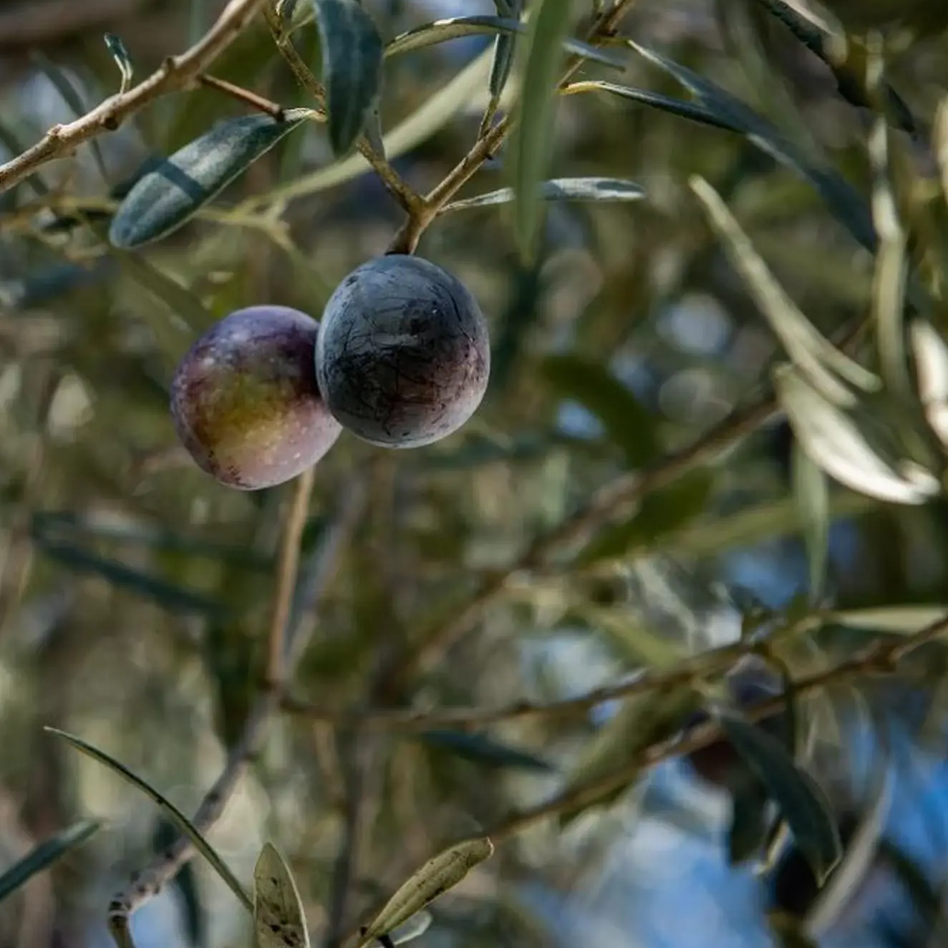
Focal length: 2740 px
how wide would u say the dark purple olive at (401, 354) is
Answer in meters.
Around 0.019 m
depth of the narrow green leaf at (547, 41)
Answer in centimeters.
Around 26.8 cm
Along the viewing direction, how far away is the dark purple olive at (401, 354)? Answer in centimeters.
Around 29.3 cm
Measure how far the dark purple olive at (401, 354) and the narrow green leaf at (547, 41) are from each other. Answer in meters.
Around 0.042 m
